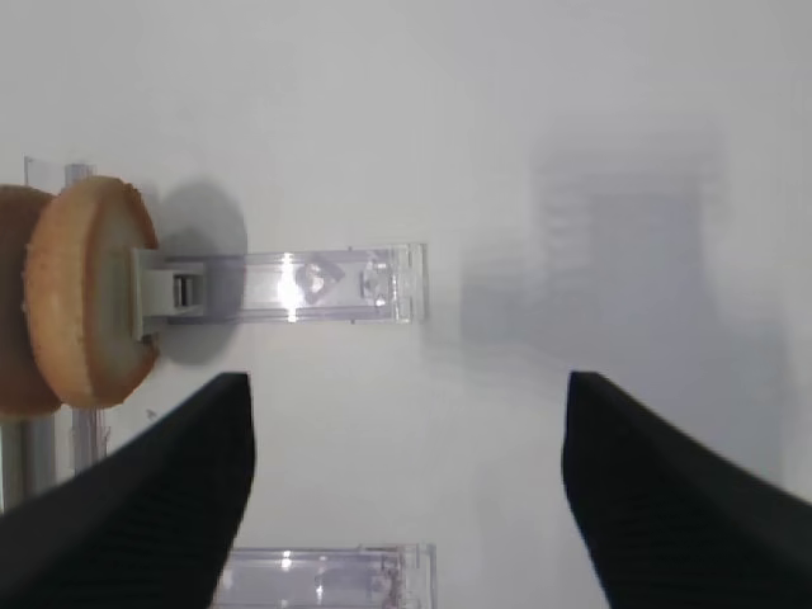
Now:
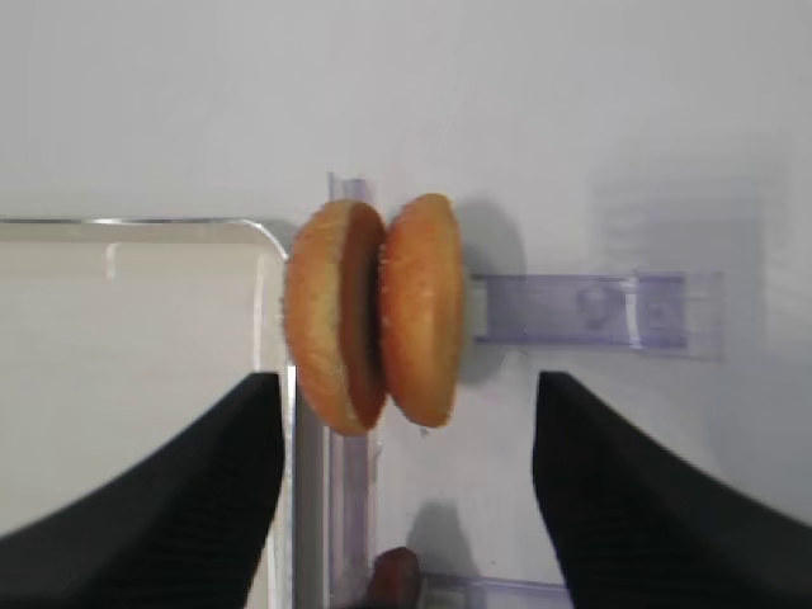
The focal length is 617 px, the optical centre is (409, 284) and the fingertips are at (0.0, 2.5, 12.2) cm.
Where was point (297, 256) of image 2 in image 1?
out of view
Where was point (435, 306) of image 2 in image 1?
[60, 287]
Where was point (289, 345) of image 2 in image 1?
out of view
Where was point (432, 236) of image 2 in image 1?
[64, 219]
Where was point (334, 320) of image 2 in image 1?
out of view
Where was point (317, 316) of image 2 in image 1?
out of view
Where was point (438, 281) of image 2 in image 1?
[62, 262]
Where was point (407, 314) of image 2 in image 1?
[32, 296]
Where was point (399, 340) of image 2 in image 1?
[29, 324]
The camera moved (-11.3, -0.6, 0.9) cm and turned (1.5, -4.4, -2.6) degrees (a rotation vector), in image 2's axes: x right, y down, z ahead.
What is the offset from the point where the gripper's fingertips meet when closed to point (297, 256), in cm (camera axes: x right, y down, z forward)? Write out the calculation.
Match in image 1: out of view, so can't triangulate
Estimated depth ≈ 21.7 cm
Right of the camera = (x − centre x) × depth ÷ focal length = (297 − 409) × 21.7 ÷ 617 = -3.9 cm
Down from the camera = (y − centre y) × depth ÷ focal length = (256 − 284) × 21.7 ÷ 617 = -1.0 cm
Offset = (right, down, depth) − fingertips = (-3.9, -1.0, 21.7) − (0.0, 2.5, 12.2) = (-3.9, -3.5, 9.5) cm
Would closing now pinch that exact spot? no
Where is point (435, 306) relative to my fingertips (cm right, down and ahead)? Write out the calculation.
Match in image 1: (60, 287)
Lens distortion: small
With the camera's turn undone = (60, 287) rotated by (-1.5, 4.4, 2.6) degrees = (120, 289)
Shift in x = 120 − 435 = -315 px
Pixels from centre = 120 − 409 = -289 px
Depth = (focal length × move right − pixels from centre × move ahead) ÷ shift = (617 × (-11.3) − (-289) × 0.9) ÷ (-315) = (-6972.1 − (-260.1)) ÷ (-315) = -6712 ÷ (-315) = 21.3 cm
Right of the camera = (x − centre x) × depth ÷ focal length = (435 − 409) × 21.3 ÷ 617 = 0.9 cm
Down from the camera = (y − centre y) × depth ÷ focal length = (306 − 284) × 21.3 ÷ 617 = 0.8 cm
Offset = (right, down, depth) − fingertips = (0.9, 0.8, 21.3) − (0.0, 2.5, 12.2) = (0.9, -1.7, 9.1) cm
Would closing now pinch that exact spot? no
